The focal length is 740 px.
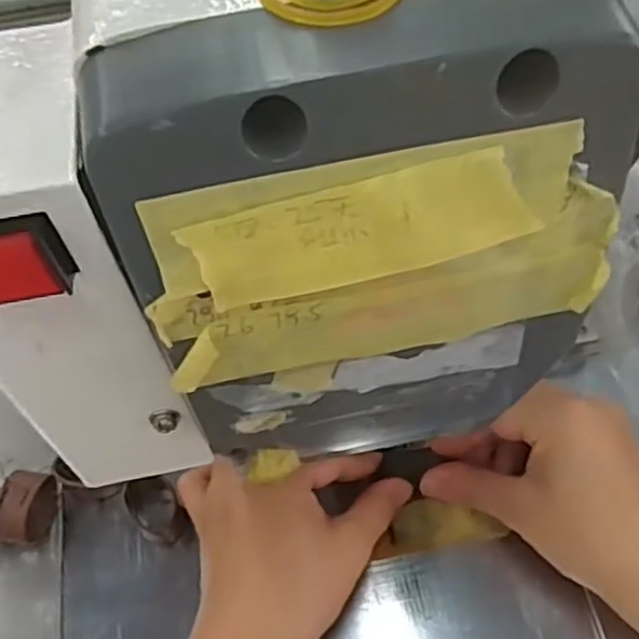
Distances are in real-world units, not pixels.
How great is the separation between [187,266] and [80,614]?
24.5cm

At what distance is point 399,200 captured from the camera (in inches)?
5.97

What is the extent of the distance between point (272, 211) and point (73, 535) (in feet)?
0.868

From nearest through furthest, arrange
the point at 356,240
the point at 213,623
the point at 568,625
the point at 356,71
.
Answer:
the point at 356,71, the point at 356,240, the point at 213,623, the point at 568,625

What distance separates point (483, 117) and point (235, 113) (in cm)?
4.7

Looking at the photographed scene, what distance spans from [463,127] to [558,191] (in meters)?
0.029

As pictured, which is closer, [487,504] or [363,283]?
[363,283]

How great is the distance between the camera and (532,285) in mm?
178

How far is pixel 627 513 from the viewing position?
0.900 ft

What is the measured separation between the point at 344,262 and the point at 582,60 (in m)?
0.060

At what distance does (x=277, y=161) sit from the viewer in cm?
14.1

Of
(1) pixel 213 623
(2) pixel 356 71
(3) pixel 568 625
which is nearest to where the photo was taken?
(2) pixel 356 71

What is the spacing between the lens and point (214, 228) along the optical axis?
150 millimetres

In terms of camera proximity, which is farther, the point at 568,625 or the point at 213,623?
the point at 568,625

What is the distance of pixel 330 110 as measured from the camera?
5.47 inches

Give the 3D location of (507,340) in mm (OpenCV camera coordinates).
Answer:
(50, 6, 196)

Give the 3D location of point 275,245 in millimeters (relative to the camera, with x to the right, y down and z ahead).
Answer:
(-9, -15, 156)

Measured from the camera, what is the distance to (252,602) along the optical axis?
0.274 metres

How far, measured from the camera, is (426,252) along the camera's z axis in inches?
6.36

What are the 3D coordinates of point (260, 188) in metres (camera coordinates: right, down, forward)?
(-0.011, -0.025, 0.147)

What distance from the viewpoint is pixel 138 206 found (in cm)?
14.5

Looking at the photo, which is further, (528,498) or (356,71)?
(528,498)

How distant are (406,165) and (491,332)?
63 mm
